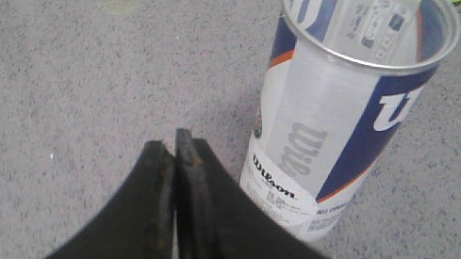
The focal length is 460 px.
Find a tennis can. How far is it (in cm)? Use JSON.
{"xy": [366, 32], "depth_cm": 23.9}
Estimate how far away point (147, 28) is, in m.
0.488
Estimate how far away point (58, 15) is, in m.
0.506
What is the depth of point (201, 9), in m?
0.503
